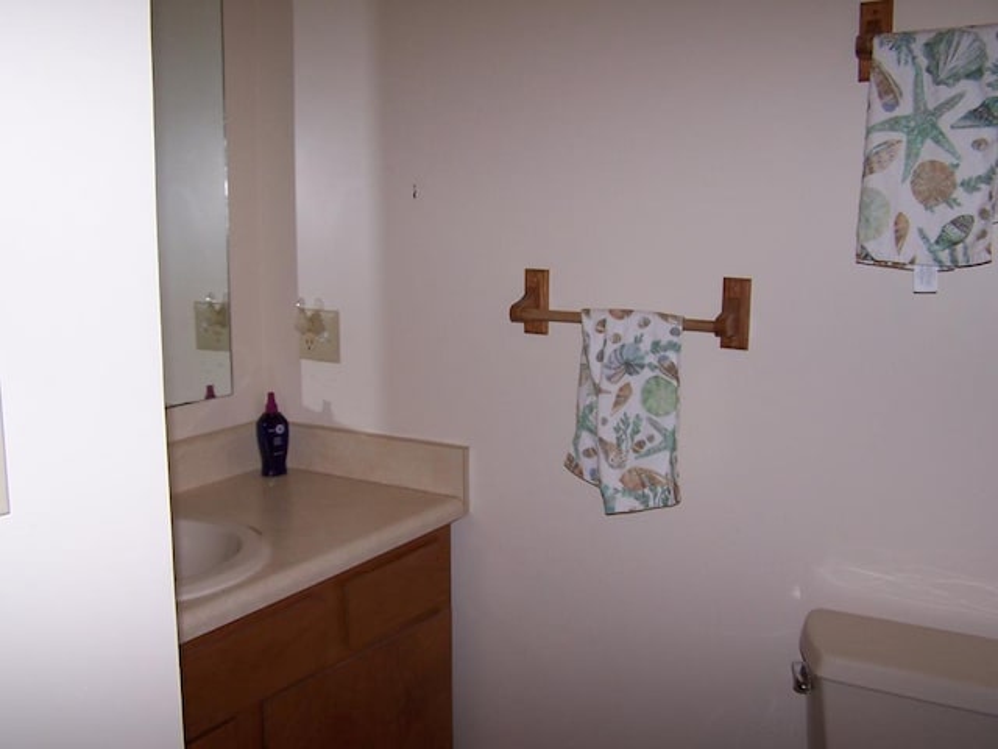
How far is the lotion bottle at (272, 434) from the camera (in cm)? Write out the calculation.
Endpoints: (272, 392), (272, 477)
Real size ≈ 20.0 cm
Size in the image = 477 − 392 = 85 px
Focal length ≈ 930 px
Depth = focal length × real size ÷ size in the image = 930 × 20.0 ÷ 85 = 218.8 cm
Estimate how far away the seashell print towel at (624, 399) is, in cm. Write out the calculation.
Endpoints: (625, 310), (622, 514)
Real size ≈ 38.0 cm
Size in the image = √((625 − 622)² + (514 − 310)²) = 204 px
Depth = focal length × real size ÷ size in the image = 930 × 38.0 ÷ 204 = 173.2 cm
